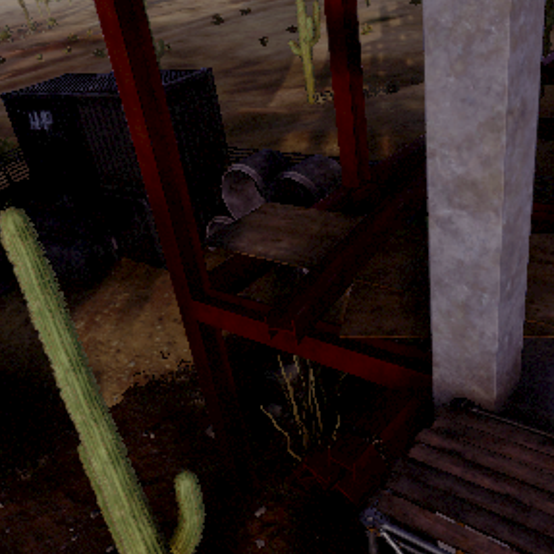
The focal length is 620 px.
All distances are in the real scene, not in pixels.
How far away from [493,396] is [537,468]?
0.87 metres

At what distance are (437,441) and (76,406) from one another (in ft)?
10.5

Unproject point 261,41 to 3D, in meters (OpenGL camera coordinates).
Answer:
(-1.66, 25.07, -68.44)

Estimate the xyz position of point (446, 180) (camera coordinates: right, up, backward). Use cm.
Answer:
(131, 73, -482)

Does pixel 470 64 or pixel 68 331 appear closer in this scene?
pixel 470 64

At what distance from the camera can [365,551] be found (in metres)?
8.65

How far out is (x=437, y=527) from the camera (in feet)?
14.2

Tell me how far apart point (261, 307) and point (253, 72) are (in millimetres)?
53607

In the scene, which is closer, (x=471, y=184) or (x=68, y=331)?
(x=471, y=184)

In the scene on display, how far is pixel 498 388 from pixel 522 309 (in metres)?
0.74

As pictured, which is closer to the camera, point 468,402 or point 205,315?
point 468,402

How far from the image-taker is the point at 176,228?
791 cm

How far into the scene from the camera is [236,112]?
3469cm

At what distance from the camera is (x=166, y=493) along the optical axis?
34.4 feet

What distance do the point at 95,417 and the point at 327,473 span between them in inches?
186

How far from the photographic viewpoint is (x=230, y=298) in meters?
8.17

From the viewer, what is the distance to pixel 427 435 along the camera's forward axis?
5.17 meters

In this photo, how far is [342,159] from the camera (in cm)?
1062

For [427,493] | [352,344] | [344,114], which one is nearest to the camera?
[427,493]

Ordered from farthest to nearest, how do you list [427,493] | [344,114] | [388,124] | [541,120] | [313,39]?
[313,39] > [388,124] > [541,120] > [344,114] > [427,493]

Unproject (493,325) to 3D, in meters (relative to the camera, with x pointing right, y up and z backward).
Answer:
(1.80, -0.42, -5.13)

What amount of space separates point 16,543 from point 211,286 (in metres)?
5.68

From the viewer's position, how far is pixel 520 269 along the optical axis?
5233 mm
